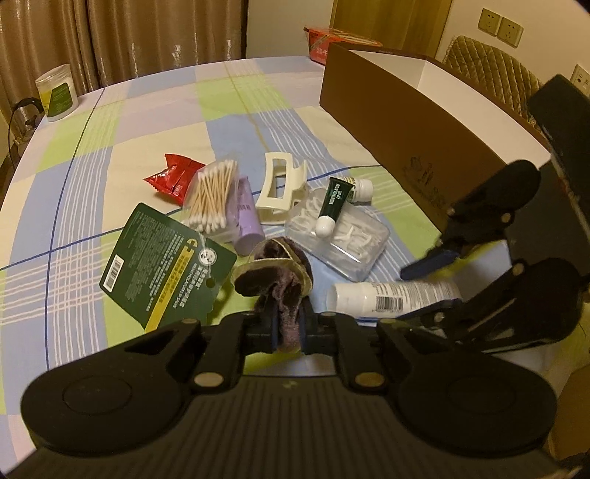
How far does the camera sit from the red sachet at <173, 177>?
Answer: 26.3 centimeters.
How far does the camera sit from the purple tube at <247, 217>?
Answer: 23.3 centimeters.
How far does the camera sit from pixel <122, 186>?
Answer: 27.8 centimeters.
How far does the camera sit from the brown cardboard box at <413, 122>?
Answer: 26.4 centimeters.
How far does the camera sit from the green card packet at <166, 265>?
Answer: 19.8 centimeters.
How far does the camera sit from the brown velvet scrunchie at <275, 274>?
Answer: 14.5 centimeters.
